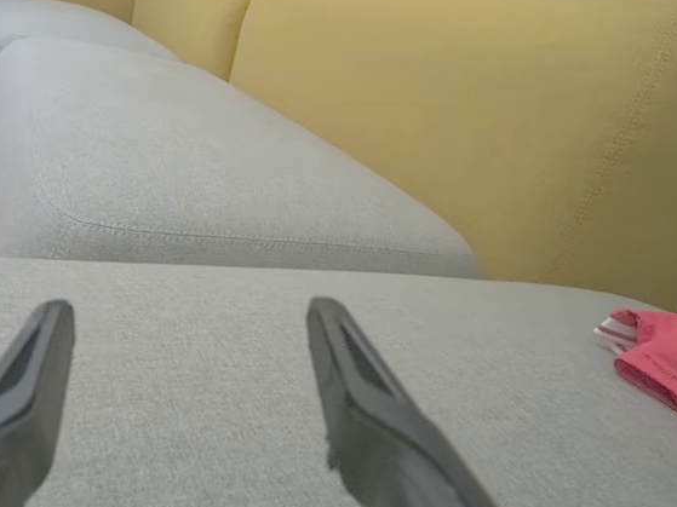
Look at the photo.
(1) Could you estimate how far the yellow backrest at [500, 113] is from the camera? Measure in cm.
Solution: Roughly 84.2 centimetres
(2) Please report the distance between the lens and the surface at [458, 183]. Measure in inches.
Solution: Roughly 34.7 inches
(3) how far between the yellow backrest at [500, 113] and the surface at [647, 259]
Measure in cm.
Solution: Roughly 25.2 centimetres
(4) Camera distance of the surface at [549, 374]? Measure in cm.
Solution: Roughly 38.9 centimetres
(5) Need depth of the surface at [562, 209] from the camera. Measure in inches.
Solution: Roughly 30.5 inches
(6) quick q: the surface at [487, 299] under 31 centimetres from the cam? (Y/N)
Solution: N
